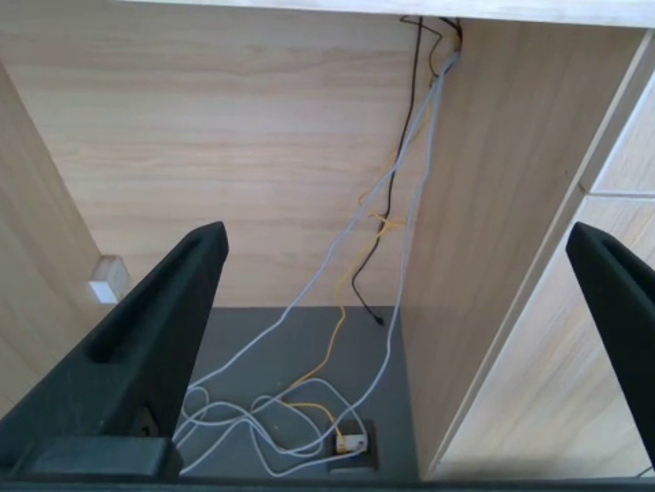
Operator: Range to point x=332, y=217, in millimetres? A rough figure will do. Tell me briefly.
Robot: It's about 1033 millimetres away.
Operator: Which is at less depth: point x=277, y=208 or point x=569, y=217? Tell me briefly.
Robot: That would be point x=569, y=217.
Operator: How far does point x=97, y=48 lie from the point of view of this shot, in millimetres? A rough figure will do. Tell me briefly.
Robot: 798 millimetres from the camera.
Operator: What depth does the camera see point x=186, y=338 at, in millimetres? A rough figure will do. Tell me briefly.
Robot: I'd say 101 millimetres.
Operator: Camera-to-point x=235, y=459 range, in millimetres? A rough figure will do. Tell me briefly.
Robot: The depth is 1014 millimetres.
